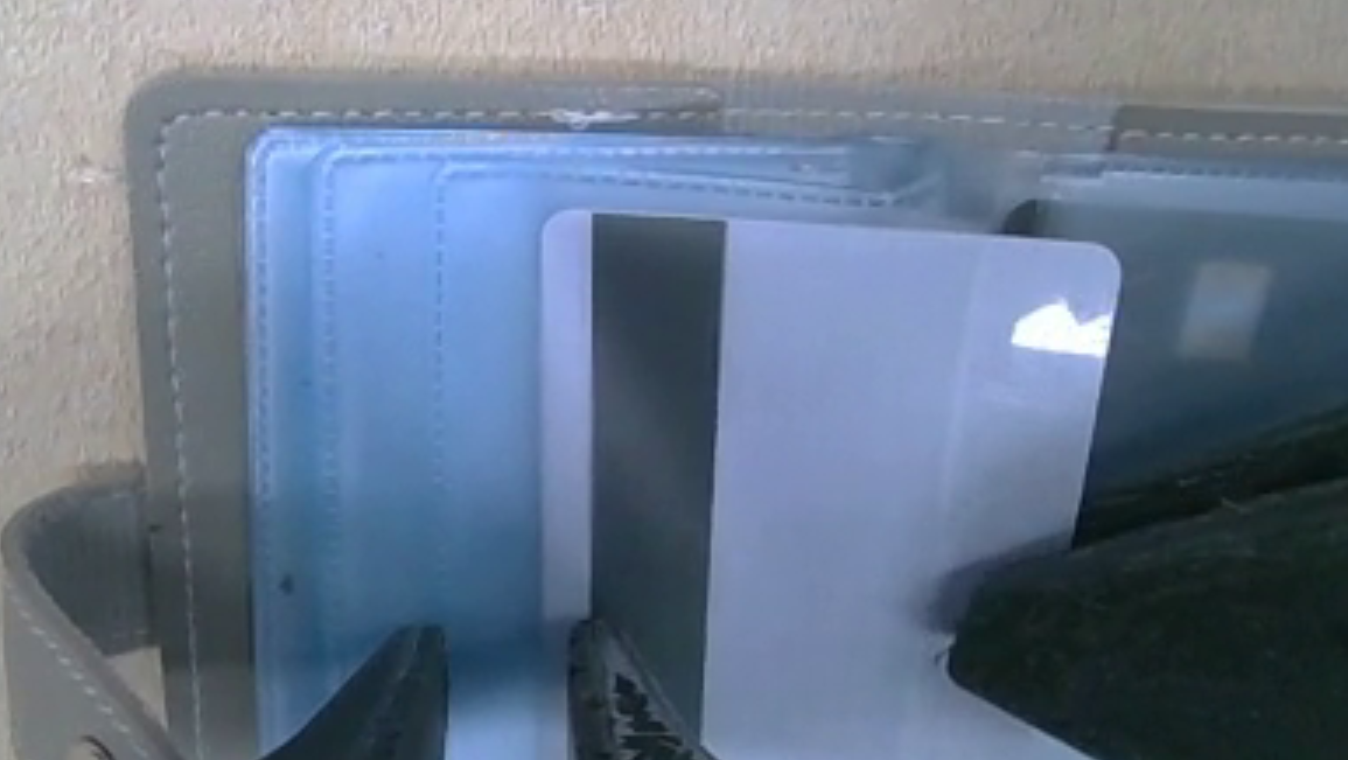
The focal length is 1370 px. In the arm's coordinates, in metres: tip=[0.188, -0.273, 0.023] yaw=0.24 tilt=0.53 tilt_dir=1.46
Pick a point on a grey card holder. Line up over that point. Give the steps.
Grey card holder: at (131, 558)
Where the gripper would land: (501, 637)
Offset right in the image ≈ -0.039 m
Offset up in the image ≈ 0.010 m
Image right, in the arm's axes = (cos(yaw), sin(yaw)) = (cos(0.24), sin(0.24)) = (0.971, 0.238)
Image up, in the arm's axes = (-sin(yaw), cos(yaw)) = (-0.238, 0.971)
Move = offset right × image right + offset up × image up = -0.039 × (0.971, 0.238) + 0.010 × (-0.238, 0.971) = (-0.040, 0.000) m
New position = tip + move = (0.188, -0.273) + (-0.040, 0.000) = (0.148, -0.273) m
Length of the move = √((-0.040)² + 0.000²) = 0.040 m
Lined up already (within 0.02 m)? 0.040 ≥ 0.02, so no
